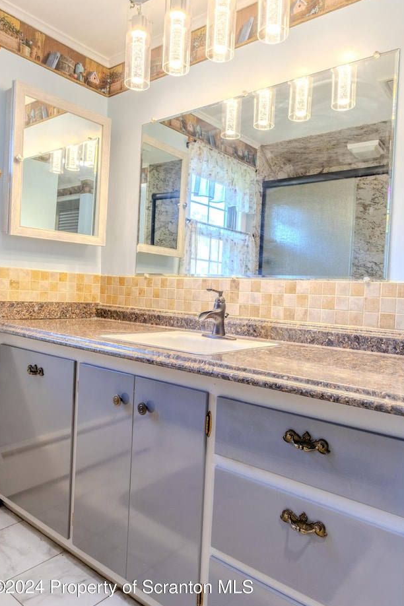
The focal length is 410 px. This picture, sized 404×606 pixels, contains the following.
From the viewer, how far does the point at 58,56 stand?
6.92 ft

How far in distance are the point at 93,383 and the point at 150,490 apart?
1.31ft

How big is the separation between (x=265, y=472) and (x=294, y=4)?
70.1 inches

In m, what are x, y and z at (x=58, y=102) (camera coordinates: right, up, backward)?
(-0.70, 0.98, -1.99)

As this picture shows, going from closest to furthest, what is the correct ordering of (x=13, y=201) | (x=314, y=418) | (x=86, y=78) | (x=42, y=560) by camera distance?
(x=314, y=418) → (x=42, y=560) → (x=13, y=201) → (x=86, y=78)

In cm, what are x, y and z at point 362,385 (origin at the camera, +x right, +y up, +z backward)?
(32, -17, -82)

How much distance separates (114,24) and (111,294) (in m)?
1.36

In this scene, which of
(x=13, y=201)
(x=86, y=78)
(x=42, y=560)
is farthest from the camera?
(x=86, y=78)

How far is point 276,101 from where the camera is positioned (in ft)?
5.50

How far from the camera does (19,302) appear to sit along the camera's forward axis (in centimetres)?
200

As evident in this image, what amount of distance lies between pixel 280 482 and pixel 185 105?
176cm

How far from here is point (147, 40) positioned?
1.51 m

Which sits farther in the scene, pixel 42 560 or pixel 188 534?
pixel 42 560

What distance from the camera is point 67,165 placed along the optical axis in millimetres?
2055

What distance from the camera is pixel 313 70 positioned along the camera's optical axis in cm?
159

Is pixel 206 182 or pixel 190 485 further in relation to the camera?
pixel 206 182

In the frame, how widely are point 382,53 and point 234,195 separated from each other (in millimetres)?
736

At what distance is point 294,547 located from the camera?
910 millimetres

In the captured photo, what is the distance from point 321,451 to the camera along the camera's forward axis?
864 mm

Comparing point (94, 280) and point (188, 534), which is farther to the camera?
point (94, 280)

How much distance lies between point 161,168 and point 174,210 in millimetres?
241

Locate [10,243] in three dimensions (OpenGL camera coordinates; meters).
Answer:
(-0.93, 0.29, -1.97)

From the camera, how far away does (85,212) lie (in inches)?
84.1
